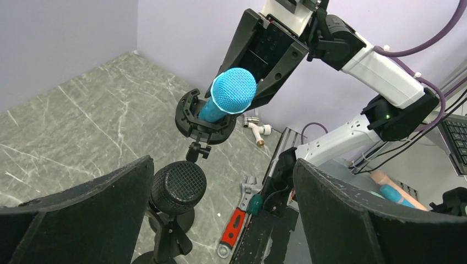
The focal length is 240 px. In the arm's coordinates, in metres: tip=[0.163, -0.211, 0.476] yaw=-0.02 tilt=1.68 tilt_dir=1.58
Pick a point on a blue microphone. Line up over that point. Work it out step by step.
Blue microphone: pixel (234, 84)
Spot straight below the gripper: (183, 251)
Offset right in the image: about 0.013 m
Offset up in the image: about 0.120 m
Image right, in the arm's axes = (cos(yaw), sin(yaw)) = (cos(-0.02), sin(-0.02)) = (1.000, -0.020)
Image up, in the arm's axes = (-sin(yaw), cos(yaw)) = (0.020, 1.000)
Move = offset right * image right + offset up * image up = 0.013 * (1.000, -0.020) + 0.120 * (0.020, 1.000) = (0.015, 0.120) m
Target = tip + move = (0.163, -0.211) + (0.015, 0.120) = (0.178, -0.091) m
Length of the move = sqrt(0.015^2 + 0.120^2) = 0.121 m
Lined up before moving (within 0.02 m)? 0.121 >= 0.02, so no
